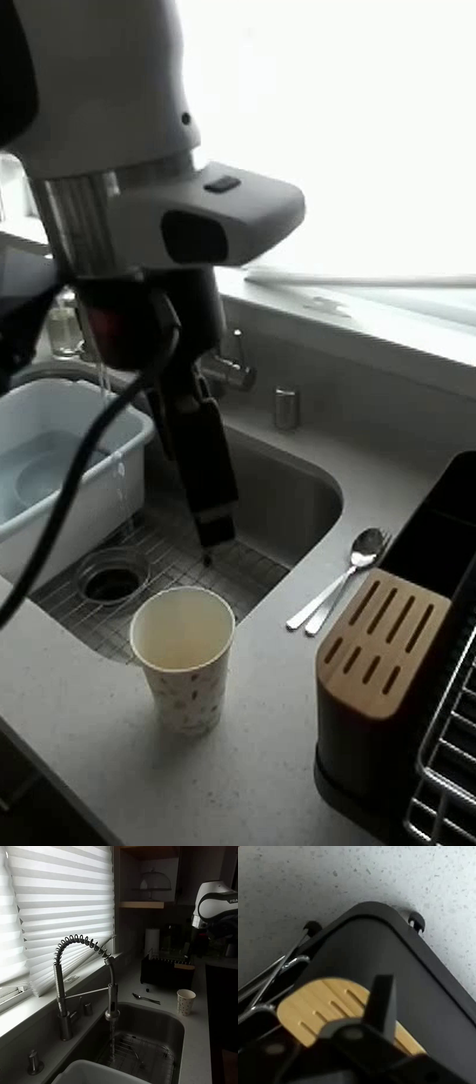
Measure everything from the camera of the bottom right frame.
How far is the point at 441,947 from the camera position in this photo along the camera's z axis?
17.67 inches

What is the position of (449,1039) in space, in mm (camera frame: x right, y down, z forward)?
(69, 56, 322)

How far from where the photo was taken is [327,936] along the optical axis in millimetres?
373

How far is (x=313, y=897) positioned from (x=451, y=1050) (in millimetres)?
220

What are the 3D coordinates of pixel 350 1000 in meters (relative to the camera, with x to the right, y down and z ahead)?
(-0.003, 0.021, 0.269)

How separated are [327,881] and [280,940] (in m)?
0.090

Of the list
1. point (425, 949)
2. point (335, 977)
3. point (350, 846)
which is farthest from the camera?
point (350, 846)

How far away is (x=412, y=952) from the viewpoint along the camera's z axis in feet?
1.180

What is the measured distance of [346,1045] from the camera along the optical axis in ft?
0.373

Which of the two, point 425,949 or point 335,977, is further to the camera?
point 425,949

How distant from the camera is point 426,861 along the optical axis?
40.6 centimetres

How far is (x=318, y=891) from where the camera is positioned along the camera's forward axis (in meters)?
0.446

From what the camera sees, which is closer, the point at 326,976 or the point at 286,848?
the point at 326,976

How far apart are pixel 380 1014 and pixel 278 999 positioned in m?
0.260

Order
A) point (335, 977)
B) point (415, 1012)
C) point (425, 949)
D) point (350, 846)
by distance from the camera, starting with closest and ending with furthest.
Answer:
1. point (335, 977)
2. point (415, 1012)
3. point (425, 949)
4. point (350, 846)

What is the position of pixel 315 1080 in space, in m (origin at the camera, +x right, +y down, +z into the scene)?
(-0.010, 0.029, 0.115)

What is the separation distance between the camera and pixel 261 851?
1.434 ft

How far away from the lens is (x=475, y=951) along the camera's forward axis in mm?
444

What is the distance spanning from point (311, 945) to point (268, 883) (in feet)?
0.355

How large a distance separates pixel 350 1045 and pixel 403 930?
259 mm

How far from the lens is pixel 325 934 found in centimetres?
37.5

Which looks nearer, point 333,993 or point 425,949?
point 333,993

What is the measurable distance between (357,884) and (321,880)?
0.035 meters
